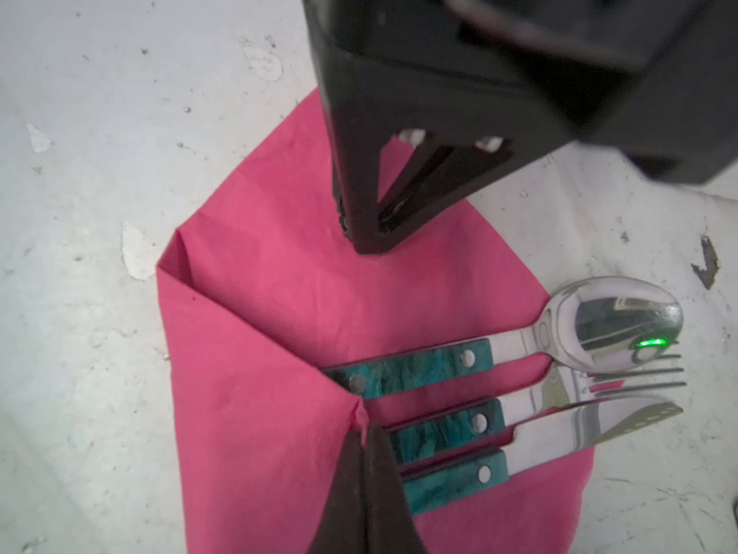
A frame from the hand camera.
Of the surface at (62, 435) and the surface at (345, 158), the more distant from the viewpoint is the surface at (62, 435).
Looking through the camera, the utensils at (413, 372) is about 0.122 meters away.
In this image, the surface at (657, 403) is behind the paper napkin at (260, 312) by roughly 0.060 meters.
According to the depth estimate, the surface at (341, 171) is 0.073 meters from the camera.
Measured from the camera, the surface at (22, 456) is 0.090 meters away.
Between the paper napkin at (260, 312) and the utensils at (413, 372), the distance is 0.062 meters.
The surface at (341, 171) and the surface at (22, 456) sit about 0.121 meters from each other.
